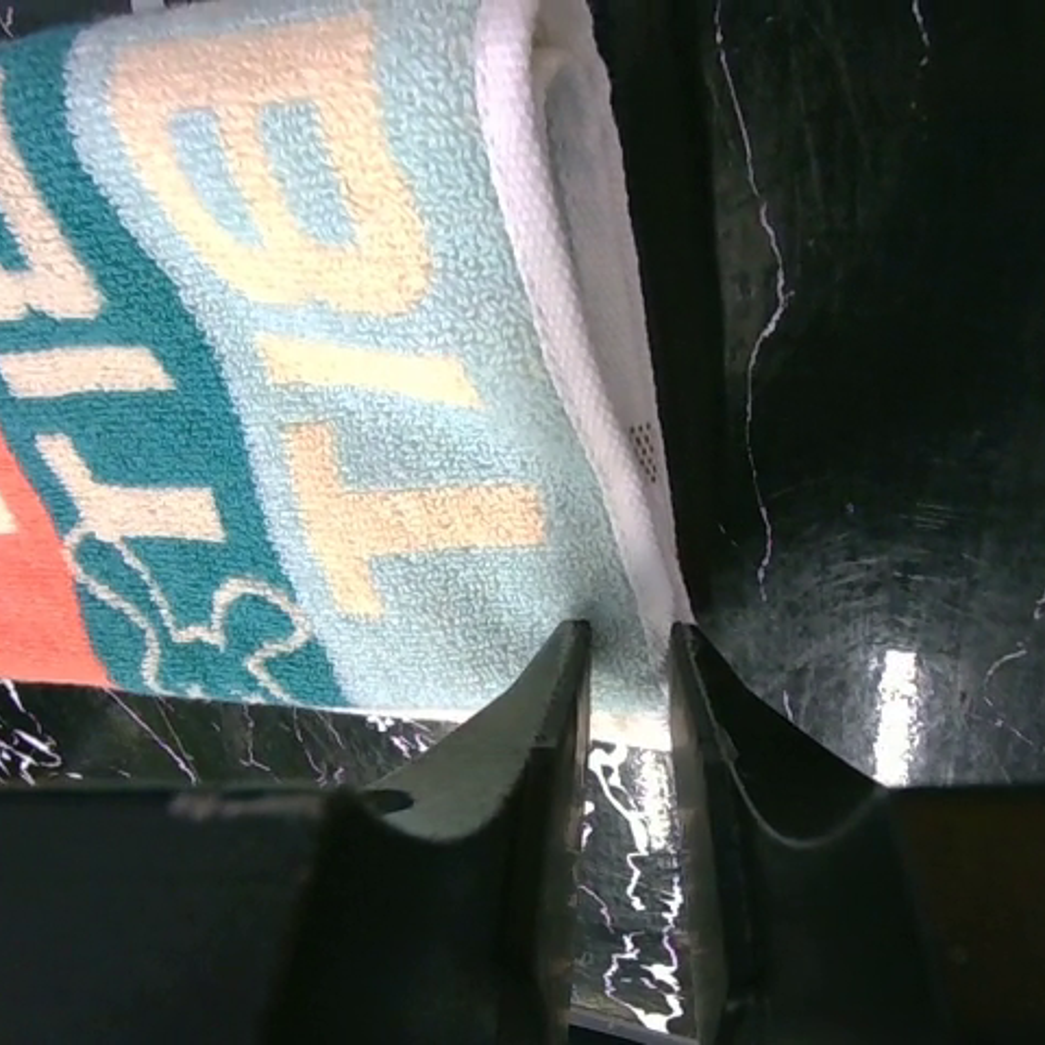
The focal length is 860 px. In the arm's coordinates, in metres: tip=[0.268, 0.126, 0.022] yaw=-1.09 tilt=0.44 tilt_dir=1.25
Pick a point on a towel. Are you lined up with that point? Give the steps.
Towel: at (297, 414)
Where the gripper would land: (627, 642)
Gap right in the image ≈ -0.051 m
Gap up in the image ≈ 0.040 m
Image right, in the arm's axes = (cos(yaw), sin(yaw)) = (cos(-1.09), sin(-1.09)) = (0.462, -0.887)
Image up, in the arm's axes = (-sin(yaw), cos(yaw)) = (0.887, 0.462)
Move = gap right × image right + gap up × image up = -0.051 × (0.462, -0.887) + 0.040 × (0.887, 0.462) = (0.012, 0.064) m
New position = tip + move = (0.268, 0.126) + (0.012, 0.064) = (0.280, 0.190) m
Length of the move = √(0.012² + 0.064²) = 0.065 m
Lined up (within 0.02 m)? 0.065 ≥ 0.02, so no
